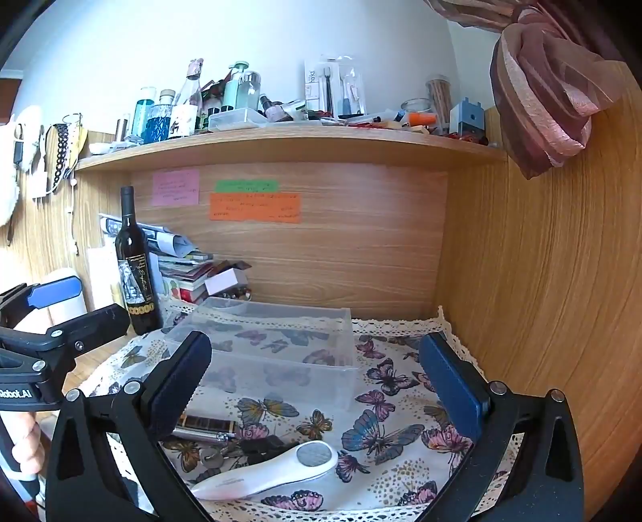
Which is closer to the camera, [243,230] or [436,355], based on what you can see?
[436,355]

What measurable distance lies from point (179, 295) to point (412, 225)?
0.502 metres

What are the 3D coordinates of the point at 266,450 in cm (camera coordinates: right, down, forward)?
(-5.2, 19.9, 21.0)

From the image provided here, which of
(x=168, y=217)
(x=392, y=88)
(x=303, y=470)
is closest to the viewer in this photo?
(x=303, y=470)

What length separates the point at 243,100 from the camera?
0.350 m

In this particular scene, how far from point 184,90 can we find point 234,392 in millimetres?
477

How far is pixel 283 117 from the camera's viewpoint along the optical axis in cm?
27.8

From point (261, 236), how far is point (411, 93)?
0.468 m

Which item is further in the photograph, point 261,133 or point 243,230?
point 243,230

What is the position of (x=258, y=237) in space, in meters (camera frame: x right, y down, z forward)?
(-0.122, -0.062, 0.522)

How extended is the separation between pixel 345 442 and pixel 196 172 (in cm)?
57.5

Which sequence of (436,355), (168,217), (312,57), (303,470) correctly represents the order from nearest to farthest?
(436,355) → (303,470) → (312,57) → (168,217)

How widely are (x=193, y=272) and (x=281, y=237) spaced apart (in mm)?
196

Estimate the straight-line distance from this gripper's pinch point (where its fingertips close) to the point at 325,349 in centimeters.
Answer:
30.2

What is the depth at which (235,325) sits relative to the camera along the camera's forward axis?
0.465 meters

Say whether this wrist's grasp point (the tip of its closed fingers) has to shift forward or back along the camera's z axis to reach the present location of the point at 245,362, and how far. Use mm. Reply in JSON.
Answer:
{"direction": "forward", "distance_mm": 138}

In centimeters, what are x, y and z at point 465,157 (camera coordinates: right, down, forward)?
(21.6, -15.5, 28.2)

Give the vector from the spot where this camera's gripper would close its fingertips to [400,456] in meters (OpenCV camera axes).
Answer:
(0.085, 0.155, 0.054)

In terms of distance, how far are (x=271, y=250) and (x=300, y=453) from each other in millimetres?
410

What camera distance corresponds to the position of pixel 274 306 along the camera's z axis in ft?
1.364

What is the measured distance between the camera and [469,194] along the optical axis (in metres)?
0.364

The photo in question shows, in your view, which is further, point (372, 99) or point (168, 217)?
point (168, 217)

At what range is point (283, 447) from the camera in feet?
0.713

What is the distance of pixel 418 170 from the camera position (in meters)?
0.452

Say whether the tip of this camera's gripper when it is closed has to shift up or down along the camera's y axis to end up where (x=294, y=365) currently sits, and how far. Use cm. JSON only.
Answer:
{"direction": "down", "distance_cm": 7.5}

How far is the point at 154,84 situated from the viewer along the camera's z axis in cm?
41.5

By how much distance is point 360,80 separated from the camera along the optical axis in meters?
0.382
